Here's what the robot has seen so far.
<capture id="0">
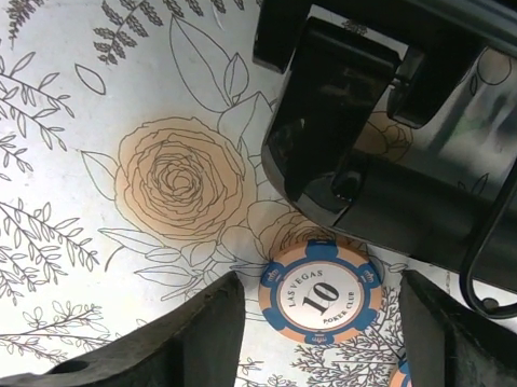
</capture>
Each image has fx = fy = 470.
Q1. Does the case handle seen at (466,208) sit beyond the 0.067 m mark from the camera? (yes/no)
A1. Yes.

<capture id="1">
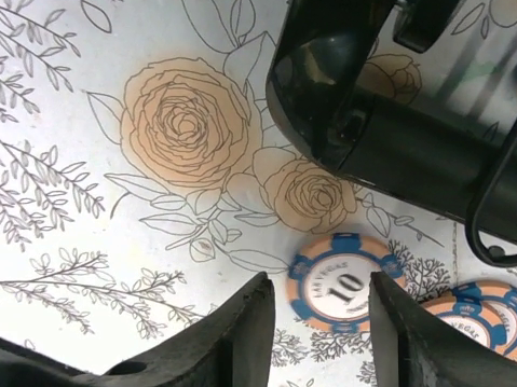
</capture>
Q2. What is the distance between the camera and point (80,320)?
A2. 0.178 m.

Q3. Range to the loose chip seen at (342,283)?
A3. 0.152 m.

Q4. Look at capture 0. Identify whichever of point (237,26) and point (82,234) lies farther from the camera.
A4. Point (82,234).

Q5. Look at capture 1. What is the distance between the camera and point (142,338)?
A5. 0.178 m.

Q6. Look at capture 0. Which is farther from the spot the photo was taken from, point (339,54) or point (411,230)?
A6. Point (411,230).

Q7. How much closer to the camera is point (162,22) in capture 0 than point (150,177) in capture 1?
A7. 0.026 m.

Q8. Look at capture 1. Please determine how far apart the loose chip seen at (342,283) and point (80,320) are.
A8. 0.097 m.

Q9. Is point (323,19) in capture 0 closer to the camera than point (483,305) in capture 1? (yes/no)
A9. Yes.

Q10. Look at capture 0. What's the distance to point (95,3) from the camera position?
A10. 0.122 m.

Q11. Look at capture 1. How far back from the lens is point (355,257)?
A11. 0.147 m.

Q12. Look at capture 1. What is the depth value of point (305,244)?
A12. 0.151 m.

